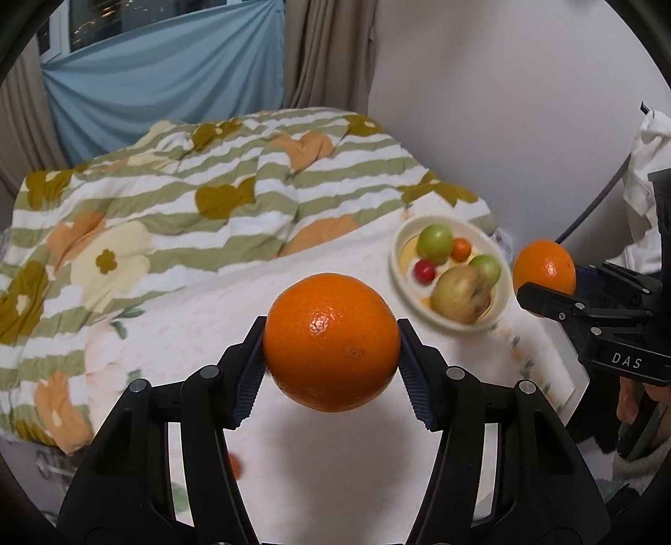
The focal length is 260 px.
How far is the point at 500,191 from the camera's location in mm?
757

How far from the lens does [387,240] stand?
1.282 ft

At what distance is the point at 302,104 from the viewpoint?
1200mm

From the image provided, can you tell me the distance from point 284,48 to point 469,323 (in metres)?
1.361

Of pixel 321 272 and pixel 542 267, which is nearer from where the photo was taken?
pixel 542 267

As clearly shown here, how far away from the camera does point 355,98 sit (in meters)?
1.227

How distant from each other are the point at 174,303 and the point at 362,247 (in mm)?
278

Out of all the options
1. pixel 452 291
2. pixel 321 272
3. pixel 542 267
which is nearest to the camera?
pixel 542 267

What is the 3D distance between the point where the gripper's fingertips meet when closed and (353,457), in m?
0.187

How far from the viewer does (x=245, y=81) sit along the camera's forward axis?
1.086 meters

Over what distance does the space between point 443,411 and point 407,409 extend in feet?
0.735

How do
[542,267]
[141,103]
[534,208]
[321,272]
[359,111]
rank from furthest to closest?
[359,111] > [141,103] > [534,208] > [321,272] > [542,267]

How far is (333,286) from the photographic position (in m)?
0.095

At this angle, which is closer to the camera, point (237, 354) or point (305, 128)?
point (237, 354)

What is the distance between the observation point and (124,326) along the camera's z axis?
0.828ft

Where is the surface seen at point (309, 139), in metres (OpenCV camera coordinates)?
(-0.086, -0.420, 0.856)

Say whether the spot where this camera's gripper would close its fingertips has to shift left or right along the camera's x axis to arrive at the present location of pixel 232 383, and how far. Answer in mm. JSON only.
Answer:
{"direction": "left", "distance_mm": 31}

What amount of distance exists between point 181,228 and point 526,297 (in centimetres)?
69.5

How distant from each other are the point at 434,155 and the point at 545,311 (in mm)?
1028

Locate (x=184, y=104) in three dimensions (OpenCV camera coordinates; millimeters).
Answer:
(-771, -795, 1001)

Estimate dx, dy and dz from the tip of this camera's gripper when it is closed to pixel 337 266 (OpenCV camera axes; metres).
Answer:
(0.006, -0.022, 0.220)

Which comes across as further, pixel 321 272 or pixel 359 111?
pixel 359 111

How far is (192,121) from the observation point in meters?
1.099

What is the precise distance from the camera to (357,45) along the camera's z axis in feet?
3.244

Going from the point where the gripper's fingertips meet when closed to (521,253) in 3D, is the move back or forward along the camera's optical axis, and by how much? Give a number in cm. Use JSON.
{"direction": "forward", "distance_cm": 2.0}

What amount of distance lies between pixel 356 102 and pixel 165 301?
1.356 m

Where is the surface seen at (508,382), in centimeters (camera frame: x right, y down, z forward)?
(23.7, 17.0, 25.9)
